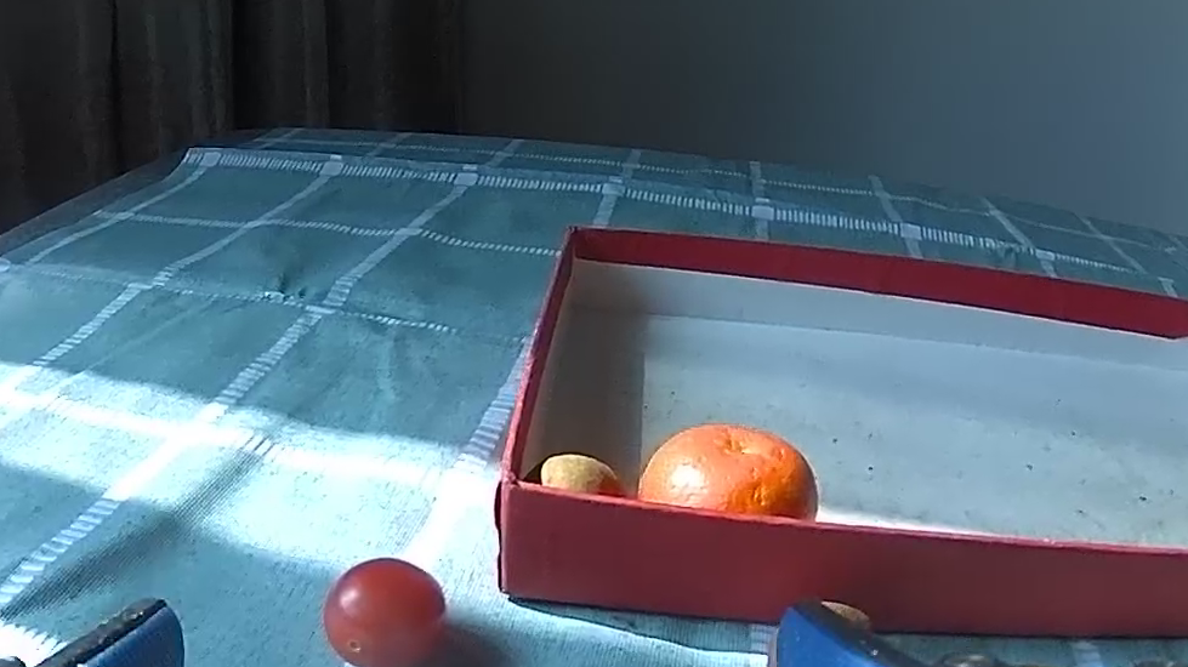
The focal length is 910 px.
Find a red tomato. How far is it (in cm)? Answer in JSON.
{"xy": [385, 616], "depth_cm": 18.4}
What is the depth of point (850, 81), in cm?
109.0
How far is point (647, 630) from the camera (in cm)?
20.5
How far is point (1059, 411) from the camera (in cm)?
29.8
